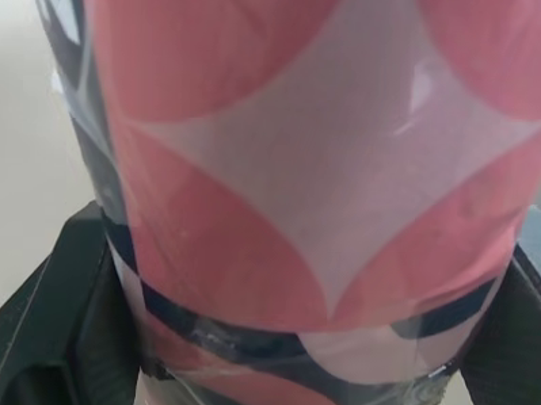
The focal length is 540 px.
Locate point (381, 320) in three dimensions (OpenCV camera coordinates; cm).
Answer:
(1.2, 1.3, 5.8)

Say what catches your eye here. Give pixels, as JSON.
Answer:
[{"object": "tube", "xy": [308, 130]}]

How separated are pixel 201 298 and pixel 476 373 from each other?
42 millimetres

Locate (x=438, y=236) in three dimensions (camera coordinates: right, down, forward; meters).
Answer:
(0.017, 0.003, 0.055)

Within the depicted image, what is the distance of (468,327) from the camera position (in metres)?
0.066

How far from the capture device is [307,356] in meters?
0.059

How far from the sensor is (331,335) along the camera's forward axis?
0.058 meters

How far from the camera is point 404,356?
0.063 metres

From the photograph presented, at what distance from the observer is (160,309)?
2.42 inches

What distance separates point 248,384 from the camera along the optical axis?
6.3cm

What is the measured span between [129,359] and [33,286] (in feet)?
0.059

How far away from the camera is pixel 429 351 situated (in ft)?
0.212

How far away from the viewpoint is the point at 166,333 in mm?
64
